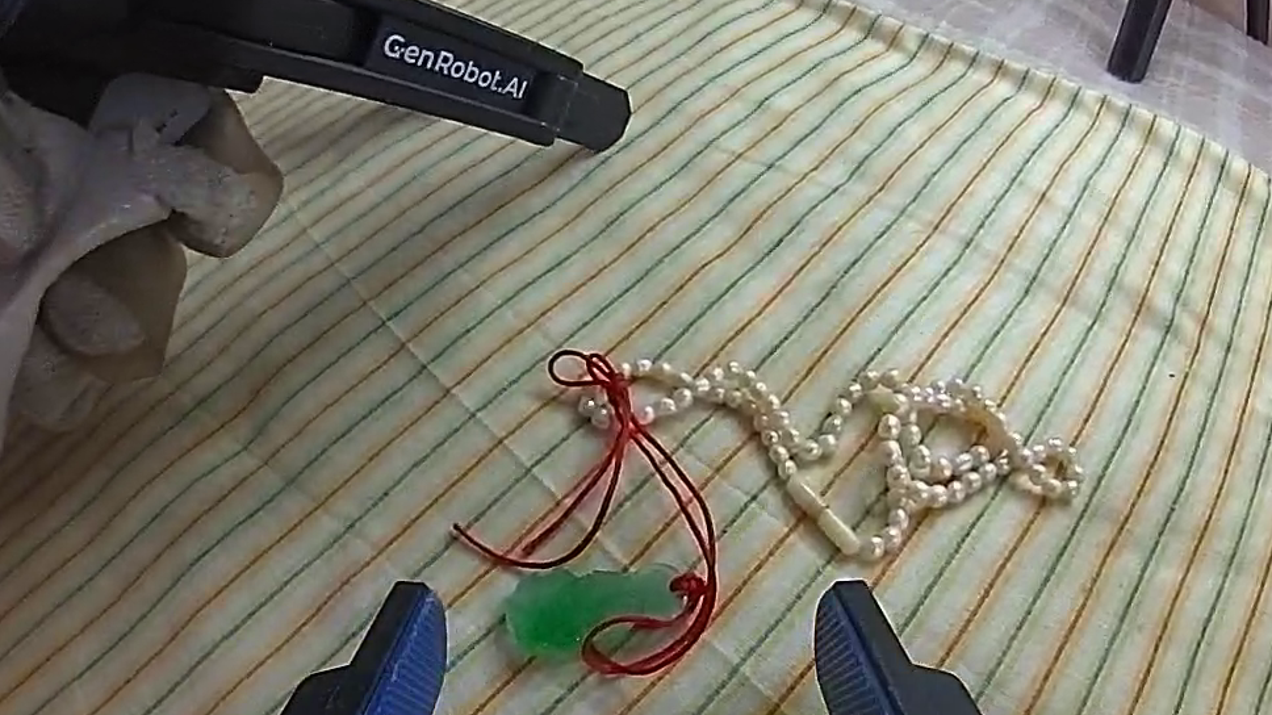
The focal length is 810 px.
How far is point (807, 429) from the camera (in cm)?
15.9
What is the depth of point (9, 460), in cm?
16.4
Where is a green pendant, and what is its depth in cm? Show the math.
Location: (555, 609)
Edges: (506, 622), (680, 597)
Size in the image = sqrt((680 - 506)^2 + (622 - 597)^2) = 176 px
Physical size ≈ 3.0 cm
Depth = focal length * physical size / size in the image = 810 * 3.0 / 176 = 13.8 cm
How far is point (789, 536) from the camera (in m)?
0.144
